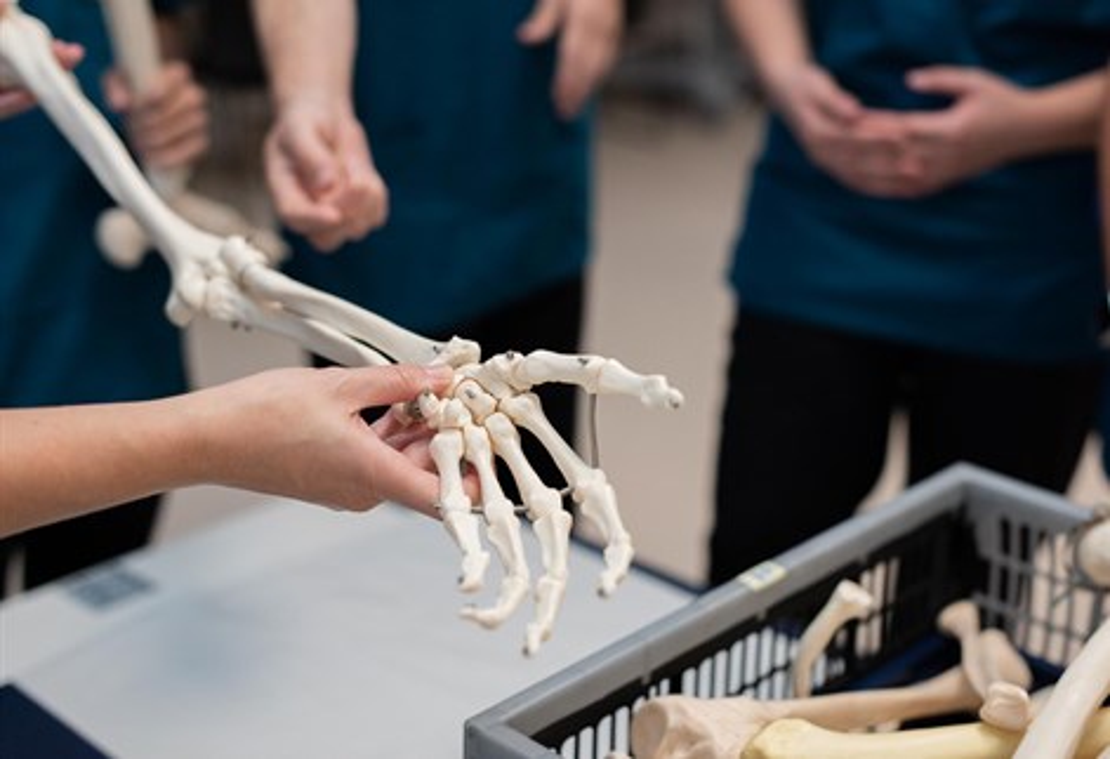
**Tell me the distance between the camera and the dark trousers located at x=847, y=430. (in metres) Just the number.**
2.28

